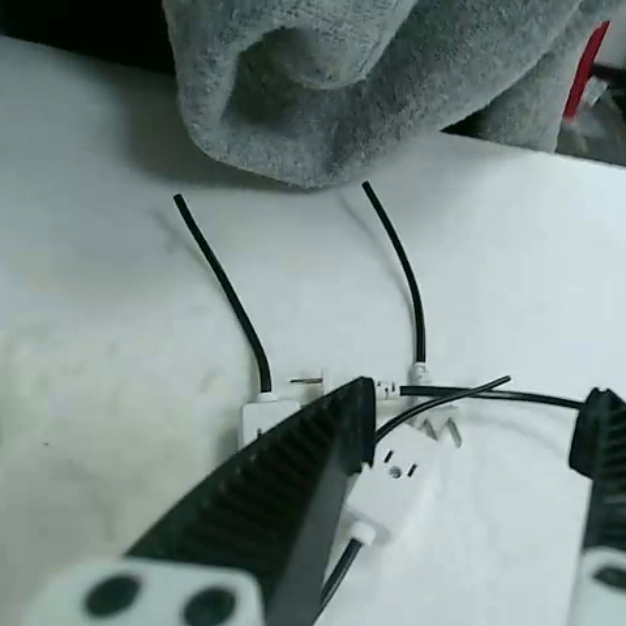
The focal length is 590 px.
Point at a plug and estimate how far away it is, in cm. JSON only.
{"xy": [386, 492], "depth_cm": 25.3}
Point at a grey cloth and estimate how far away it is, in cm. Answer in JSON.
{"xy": [277, 120], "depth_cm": 32.1}
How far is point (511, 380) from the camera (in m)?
0.323
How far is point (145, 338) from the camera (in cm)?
29.4
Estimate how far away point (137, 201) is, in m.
0.348
